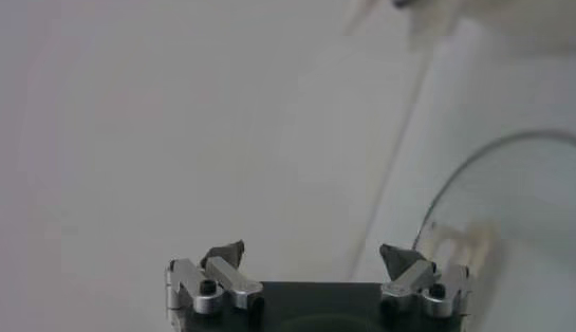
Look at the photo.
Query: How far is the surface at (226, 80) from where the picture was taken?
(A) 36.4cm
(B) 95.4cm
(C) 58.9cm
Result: C
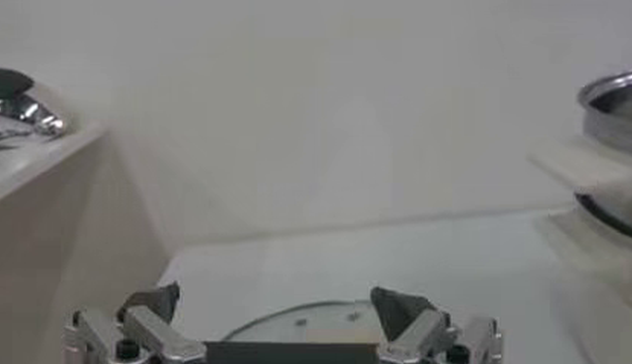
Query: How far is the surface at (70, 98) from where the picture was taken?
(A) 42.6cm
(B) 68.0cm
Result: B
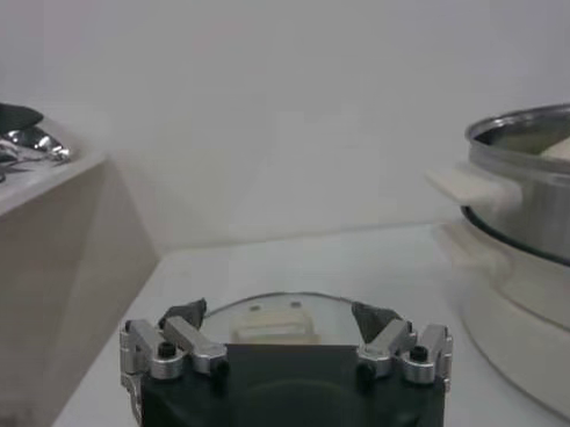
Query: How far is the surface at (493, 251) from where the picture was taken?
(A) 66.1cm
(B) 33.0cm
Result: B
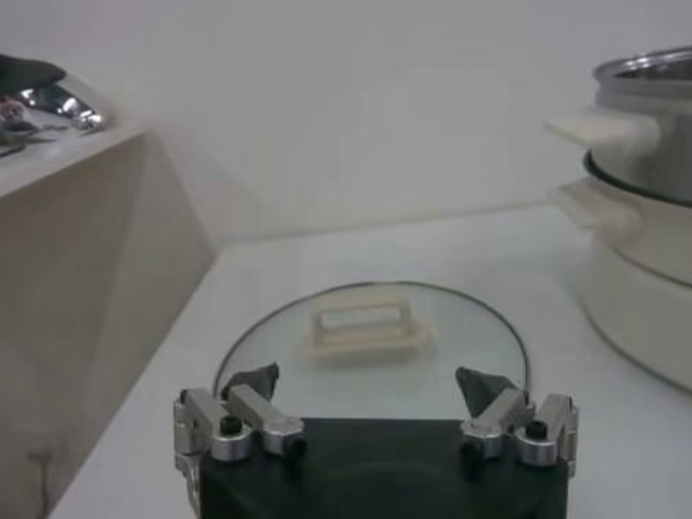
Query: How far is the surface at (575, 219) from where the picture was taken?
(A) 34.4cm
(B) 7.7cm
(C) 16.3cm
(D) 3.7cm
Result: A
